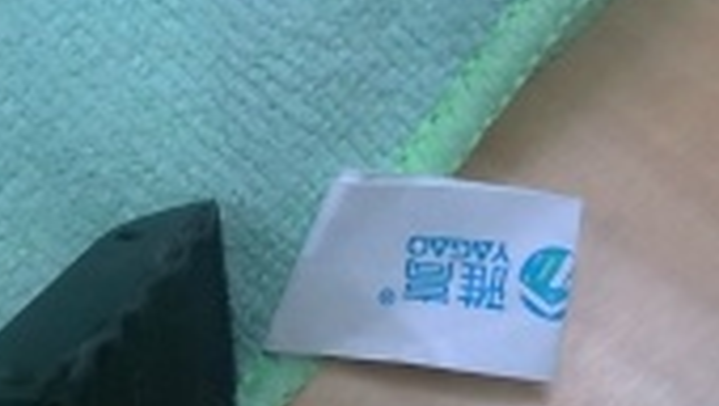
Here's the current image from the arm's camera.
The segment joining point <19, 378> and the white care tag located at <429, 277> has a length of 49 mm.
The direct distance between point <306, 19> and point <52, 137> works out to 29 mm.
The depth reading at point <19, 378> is 66 mm.
